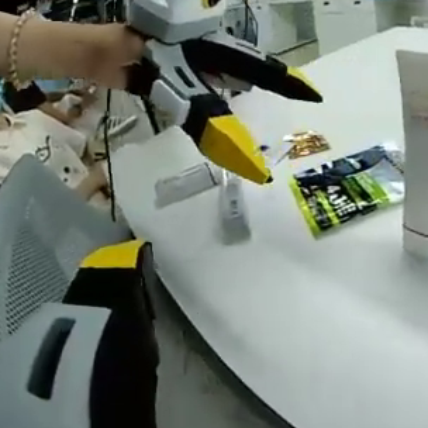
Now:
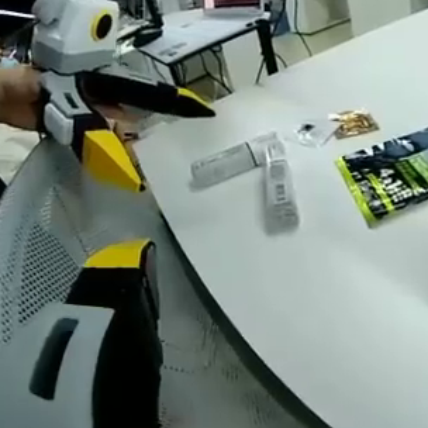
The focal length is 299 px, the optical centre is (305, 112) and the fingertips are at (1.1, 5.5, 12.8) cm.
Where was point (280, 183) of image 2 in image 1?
[234, 198]
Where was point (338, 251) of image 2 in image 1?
[288, 261]
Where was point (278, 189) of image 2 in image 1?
[232, 204]
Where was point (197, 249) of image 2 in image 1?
[163, 262]
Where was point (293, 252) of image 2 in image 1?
[247, 263]
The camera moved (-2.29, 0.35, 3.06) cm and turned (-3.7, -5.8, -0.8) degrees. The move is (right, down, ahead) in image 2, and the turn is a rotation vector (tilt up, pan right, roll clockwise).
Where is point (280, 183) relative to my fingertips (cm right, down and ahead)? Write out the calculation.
Same point in image 1: (234, 198)
Lens distortion: too large to triangulate
Estimated depth ≈ 30.7 cm
Right of the camera = (x − centre x) × depth / focal length = (280 − 305) × 30.7 / 299 = -2.6 cm
Down from the camera = (y − centre y) × depth / focal length = (183 − 112) × 30.7 / 299 = 7.3 cm
From the fingertips = (right, down, depth) − fingertips = (-2.6, 7.3, 30.7) − (1.1, 5.5, 12.8) = (-3.7, 1.8, 17.9) cm
Is that point where the fingertips would close? no
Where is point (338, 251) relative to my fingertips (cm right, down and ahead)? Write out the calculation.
Same point in image 1: (288, 261)
Lens distortion: too large to triangulate
Estimated depth ≈ 25.0 cm
Right of the camera ≈ 3.0 cm
Down from the camera ≈ 12.7 cm
From the fingertips = (right, down, depth) − fingertips = (3.0, 12.7, 25.0) − (1.1, 5.5, 12.8) = (1.9, 7.2, 12.2) cm
Is that point where the fingertips would close? no
